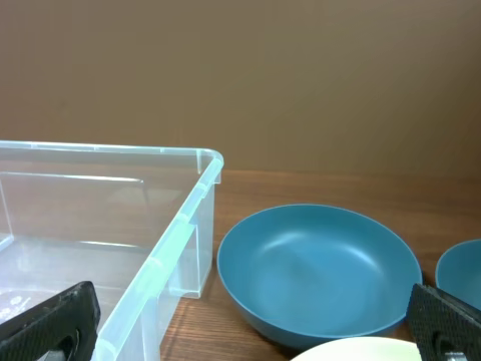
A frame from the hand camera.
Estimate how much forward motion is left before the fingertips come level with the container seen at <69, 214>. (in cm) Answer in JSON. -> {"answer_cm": 27.6}
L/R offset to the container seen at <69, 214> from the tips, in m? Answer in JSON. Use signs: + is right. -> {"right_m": -0.242}
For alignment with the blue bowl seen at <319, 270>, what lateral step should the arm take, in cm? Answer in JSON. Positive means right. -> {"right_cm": 6.5}
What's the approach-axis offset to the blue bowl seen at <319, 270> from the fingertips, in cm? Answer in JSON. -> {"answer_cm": 22.9}
